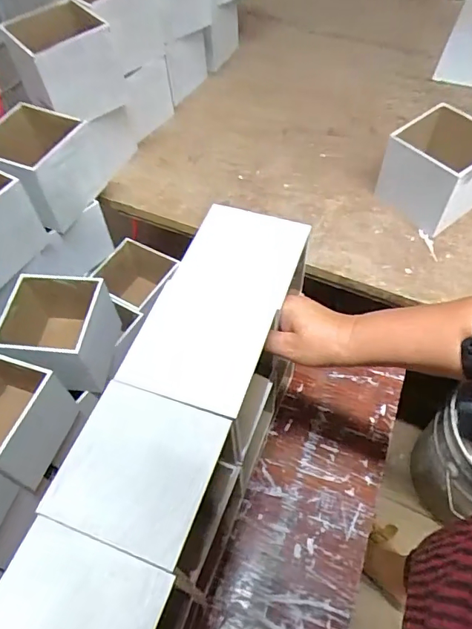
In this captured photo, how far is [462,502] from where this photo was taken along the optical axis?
3.029 ft

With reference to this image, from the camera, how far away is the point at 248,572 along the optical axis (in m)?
0.599

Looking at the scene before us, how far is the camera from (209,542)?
0.416m

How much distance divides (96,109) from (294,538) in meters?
0.656

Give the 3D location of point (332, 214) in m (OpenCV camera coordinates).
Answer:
(0.144, -0.149, 0.697)

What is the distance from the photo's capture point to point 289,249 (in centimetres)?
48.3

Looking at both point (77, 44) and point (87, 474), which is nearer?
point (87, 474)

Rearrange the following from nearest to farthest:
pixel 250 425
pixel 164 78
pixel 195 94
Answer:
pixel 250 425
pixel 164 78
pixel 195 94

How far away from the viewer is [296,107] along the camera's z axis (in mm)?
833

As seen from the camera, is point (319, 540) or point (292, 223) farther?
point (319, 540)

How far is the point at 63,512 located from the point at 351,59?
941 millimetres

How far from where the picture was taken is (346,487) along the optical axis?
25.72 inches

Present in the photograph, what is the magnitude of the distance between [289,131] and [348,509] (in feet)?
1.997

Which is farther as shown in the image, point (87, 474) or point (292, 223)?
point (292, 223)

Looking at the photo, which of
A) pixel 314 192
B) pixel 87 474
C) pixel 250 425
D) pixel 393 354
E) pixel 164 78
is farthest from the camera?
pixel 164 78

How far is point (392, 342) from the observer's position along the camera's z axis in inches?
15.10

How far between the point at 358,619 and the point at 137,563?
0.876 meters

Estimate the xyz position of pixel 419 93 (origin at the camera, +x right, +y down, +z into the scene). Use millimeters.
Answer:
(335, -403, 849)

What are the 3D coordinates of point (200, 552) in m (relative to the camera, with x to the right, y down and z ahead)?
(-0.032, 0.210, 0.410)

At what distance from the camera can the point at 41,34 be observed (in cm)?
64.3

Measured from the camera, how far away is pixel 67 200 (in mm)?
630

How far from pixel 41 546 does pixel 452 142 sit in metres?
0.644

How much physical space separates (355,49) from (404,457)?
3.085 feet
